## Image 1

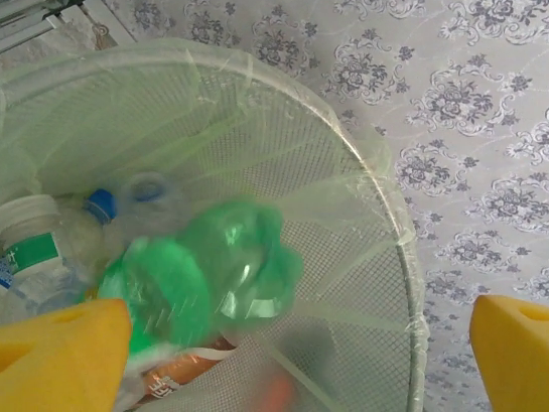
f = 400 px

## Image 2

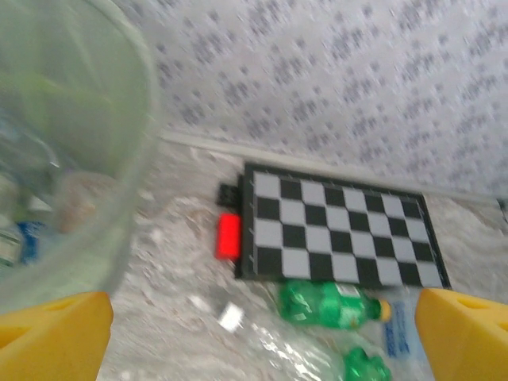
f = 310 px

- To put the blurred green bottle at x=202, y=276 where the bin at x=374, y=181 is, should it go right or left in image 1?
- Right
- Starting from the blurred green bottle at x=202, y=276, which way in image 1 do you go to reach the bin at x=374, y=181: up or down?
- Up
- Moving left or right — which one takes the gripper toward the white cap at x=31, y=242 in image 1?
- Left
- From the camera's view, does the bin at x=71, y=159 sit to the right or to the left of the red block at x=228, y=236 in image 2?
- Left
